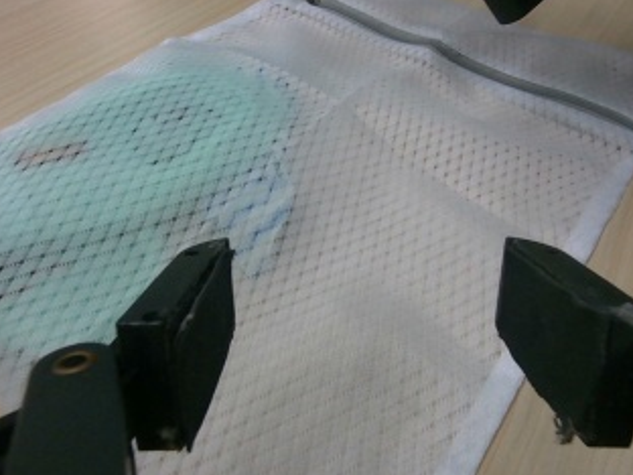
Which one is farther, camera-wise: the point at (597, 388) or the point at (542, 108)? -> The point at (542, 108)
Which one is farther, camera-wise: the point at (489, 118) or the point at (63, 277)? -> The point at (489, 118)
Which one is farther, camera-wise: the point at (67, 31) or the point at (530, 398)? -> The point at (67, 31)
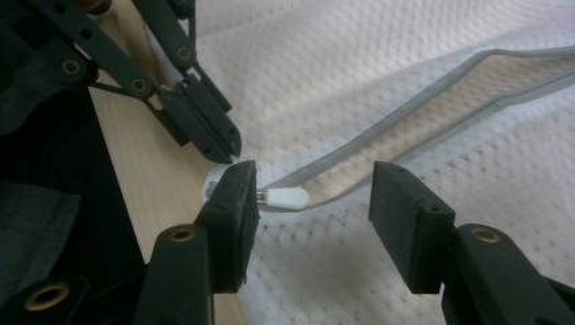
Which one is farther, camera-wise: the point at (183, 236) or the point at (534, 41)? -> The point at (534, 41)
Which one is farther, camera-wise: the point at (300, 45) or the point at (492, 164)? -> The point at (300, 45)
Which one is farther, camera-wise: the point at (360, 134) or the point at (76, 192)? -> The point at (76, 192)
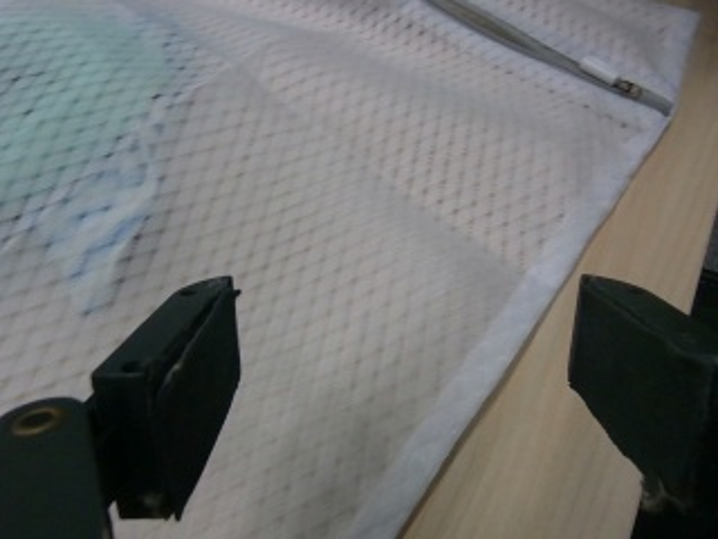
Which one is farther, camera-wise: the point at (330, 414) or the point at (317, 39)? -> The point at (317, 39)
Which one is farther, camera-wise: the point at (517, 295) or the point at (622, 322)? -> The point at (517, 295)
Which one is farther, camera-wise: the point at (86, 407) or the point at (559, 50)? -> The point at (559, 50)
